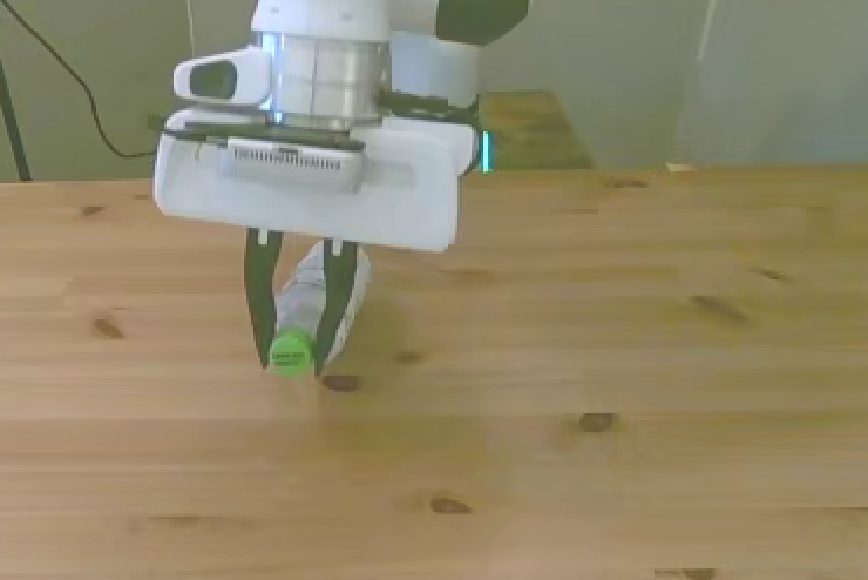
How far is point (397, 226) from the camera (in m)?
0.575
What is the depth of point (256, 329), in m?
0.620
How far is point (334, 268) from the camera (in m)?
0.598
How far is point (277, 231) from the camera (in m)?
0.602
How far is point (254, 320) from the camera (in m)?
0.619
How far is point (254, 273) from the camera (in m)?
0.611
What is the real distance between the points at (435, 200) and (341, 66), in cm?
10.0
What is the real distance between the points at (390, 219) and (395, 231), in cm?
0.8
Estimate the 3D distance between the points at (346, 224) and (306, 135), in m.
0.063
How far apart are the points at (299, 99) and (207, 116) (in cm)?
6.5
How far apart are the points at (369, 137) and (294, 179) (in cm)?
5.5
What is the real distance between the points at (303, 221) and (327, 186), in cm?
2.8
